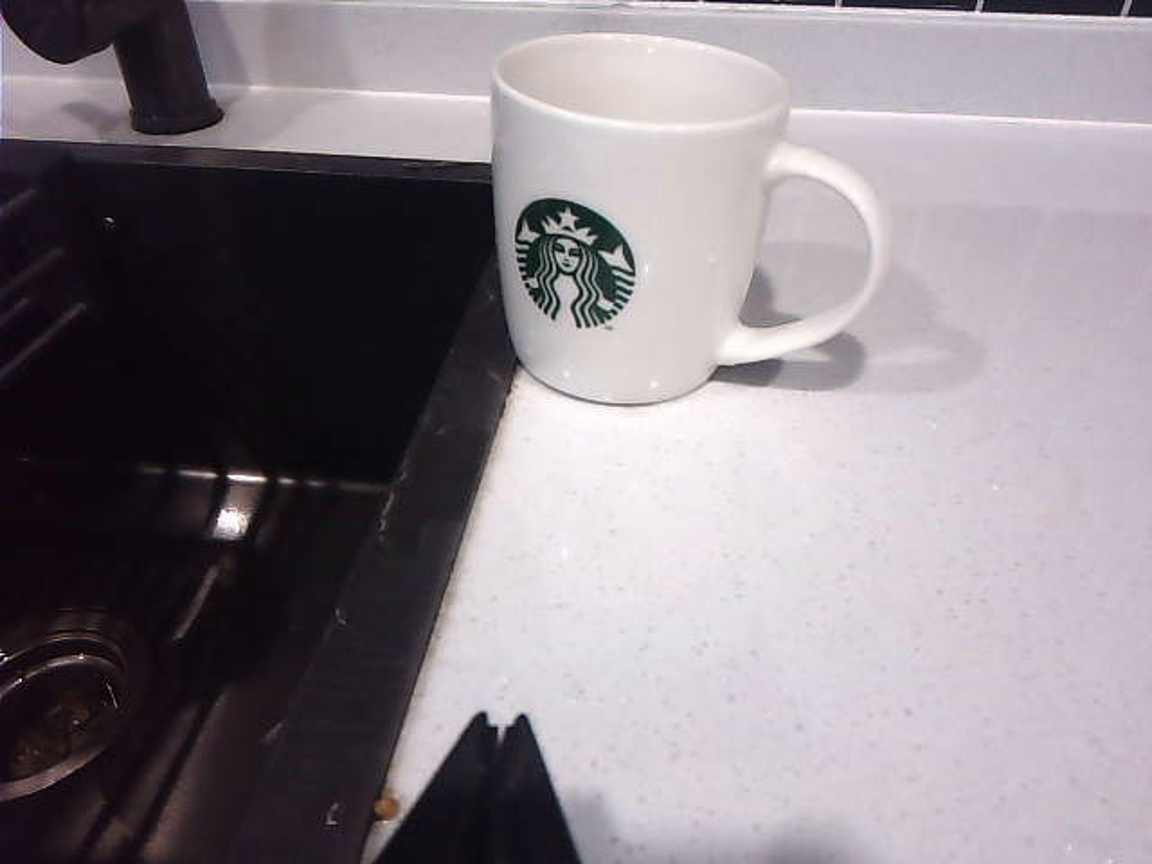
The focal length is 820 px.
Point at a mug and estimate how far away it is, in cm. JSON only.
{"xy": [641, 152], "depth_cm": 20.9}
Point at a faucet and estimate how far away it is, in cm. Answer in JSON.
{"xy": [150, 31], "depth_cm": 43.1}
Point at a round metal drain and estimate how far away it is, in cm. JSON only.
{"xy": [74, 674], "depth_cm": 44.0}
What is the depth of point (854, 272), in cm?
33.9
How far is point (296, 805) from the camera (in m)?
0.163
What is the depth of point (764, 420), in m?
0.264
